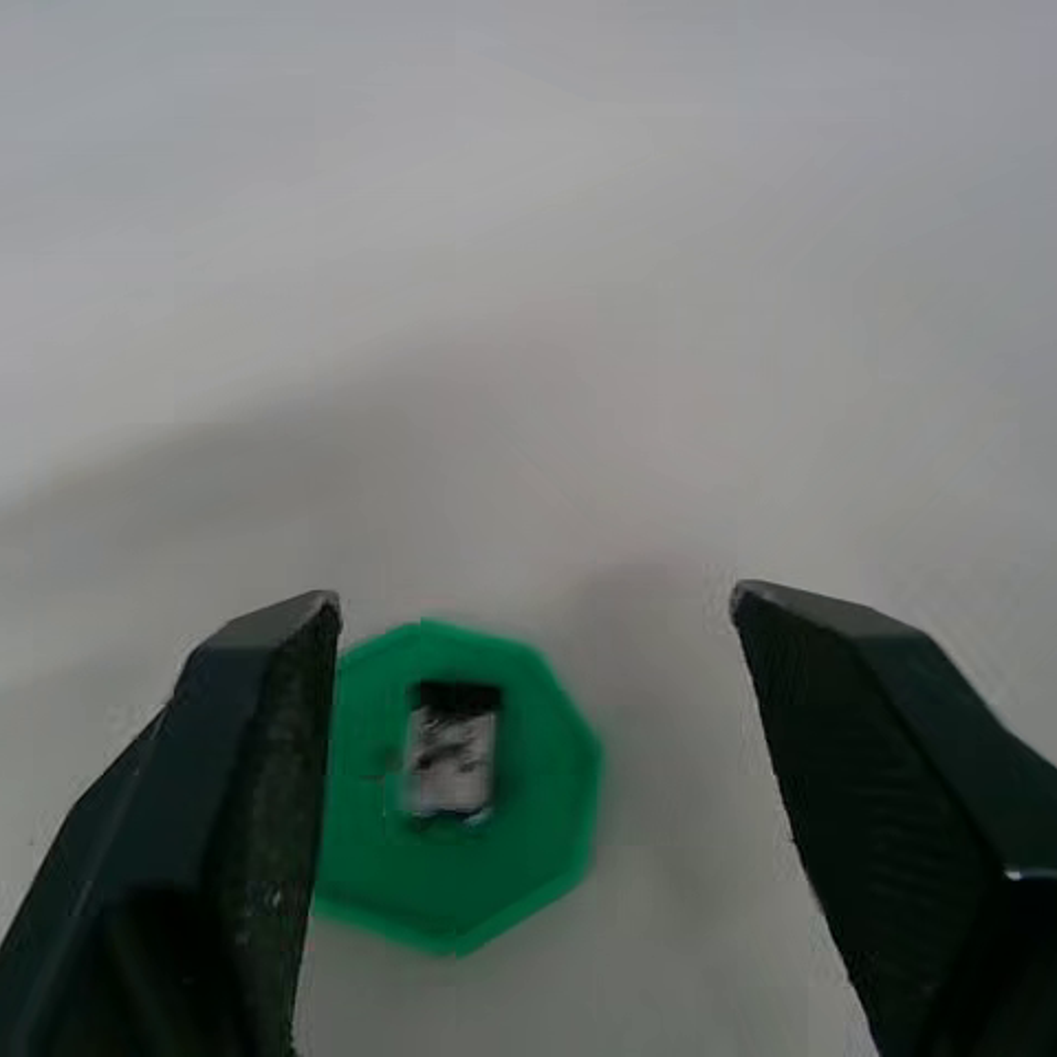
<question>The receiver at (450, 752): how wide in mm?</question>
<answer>13 millimetres</answer>
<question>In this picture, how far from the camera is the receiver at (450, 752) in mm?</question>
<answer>124 millimetres</answer>
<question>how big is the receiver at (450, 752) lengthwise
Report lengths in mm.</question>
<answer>20 millimetres</answer>
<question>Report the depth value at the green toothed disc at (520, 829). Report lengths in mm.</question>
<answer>119 millimetres</answer>
